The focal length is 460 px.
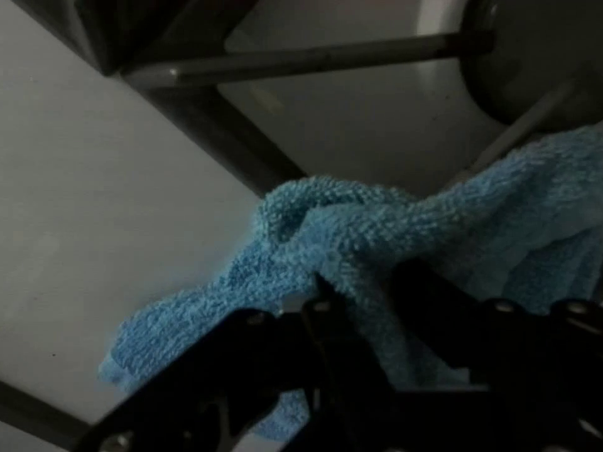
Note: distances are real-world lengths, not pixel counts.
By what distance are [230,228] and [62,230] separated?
68mm

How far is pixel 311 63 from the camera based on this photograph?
14.2 centimetres

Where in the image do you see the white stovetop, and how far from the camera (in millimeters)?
[39,188], 176 millimeters

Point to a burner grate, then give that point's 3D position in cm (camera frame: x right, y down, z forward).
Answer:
(240, 138), at (-2.3, -3.4, 17.6)

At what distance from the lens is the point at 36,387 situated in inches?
8.30

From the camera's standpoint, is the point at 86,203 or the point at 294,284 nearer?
the point at 294,284

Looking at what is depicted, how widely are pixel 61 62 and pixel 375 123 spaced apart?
0.393ft

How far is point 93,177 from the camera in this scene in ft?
0.584

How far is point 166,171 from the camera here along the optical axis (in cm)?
18.3

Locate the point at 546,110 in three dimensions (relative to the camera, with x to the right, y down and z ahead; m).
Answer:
(0.098, -0.046, 0.187)

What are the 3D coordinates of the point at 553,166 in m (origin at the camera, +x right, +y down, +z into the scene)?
(0.082, -0.019, 0.153)

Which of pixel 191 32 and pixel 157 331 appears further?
pixel 157 331

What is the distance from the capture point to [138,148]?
0.579 feet

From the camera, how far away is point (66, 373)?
0.693 feet

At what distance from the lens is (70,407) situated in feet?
0.719

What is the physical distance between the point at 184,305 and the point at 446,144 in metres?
0.128

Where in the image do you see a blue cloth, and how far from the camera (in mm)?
(272,270), 160 mm

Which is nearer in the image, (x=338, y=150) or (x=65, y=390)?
(x=338, y=150)

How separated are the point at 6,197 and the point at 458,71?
0.184 meters

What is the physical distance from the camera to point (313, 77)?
0.588ft
